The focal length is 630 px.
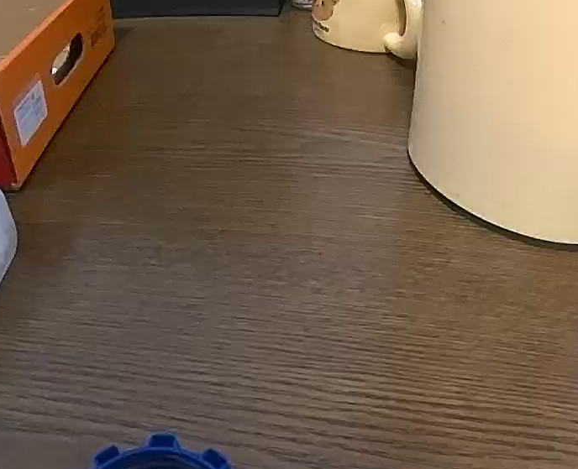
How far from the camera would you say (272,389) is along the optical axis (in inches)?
9.07

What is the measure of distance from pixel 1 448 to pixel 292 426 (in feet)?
0.359

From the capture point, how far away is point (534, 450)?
0.212 meters

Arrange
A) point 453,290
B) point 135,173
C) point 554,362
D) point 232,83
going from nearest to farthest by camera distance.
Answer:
point 554,362 → point 453,290 → point 135,173 → point 232,83

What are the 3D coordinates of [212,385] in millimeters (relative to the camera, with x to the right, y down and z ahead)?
(-29, 57, 230)

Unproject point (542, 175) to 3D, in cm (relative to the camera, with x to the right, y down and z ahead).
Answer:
(12.3, -3.3, 28.6)

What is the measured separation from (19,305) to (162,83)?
23.2 centimetres

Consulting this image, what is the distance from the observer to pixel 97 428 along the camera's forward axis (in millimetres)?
213

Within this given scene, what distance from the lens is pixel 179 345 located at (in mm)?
247

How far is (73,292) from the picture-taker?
270mm

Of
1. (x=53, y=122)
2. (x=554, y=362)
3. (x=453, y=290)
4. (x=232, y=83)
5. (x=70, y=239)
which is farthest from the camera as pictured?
(x=232, y=83)

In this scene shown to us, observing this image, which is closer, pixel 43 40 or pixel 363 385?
pixel 363 385

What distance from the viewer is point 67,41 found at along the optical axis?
39.5cm

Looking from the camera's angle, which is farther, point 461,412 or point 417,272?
point 417,272

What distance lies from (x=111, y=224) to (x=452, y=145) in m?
0.178

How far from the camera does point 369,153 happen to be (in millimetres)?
365

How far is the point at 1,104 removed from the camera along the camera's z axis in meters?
0.303

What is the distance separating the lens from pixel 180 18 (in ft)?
1.833

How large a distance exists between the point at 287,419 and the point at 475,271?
0.402ft

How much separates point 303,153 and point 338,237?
7.8 centimetres

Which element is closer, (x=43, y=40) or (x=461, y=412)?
(x=461, y=412)

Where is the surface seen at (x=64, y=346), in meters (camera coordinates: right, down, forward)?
(-0.093, 0.045, 0.244)

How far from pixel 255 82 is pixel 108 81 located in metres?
0.110
